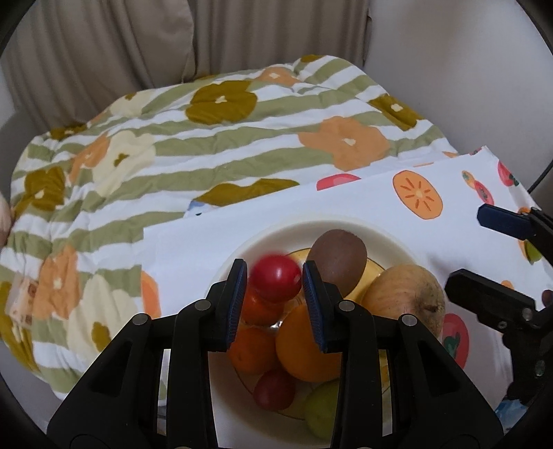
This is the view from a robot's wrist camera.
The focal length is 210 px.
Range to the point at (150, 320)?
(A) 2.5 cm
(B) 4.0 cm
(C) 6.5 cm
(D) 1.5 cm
(C)
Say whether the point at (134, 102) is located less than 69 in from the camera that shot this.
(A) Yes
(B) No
(A)
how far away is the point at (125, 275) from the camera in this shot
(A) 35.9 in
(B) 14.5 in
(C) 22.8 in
(B)
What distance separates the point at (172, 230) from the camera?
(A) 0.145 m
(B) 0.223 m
(B)
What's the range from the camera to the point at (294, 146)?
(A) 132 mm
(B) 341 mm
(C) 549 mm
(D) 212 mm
(C)
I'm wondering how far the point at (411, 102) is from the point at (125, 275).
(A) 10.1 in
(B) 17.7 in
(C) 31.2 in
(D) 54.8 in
(D)
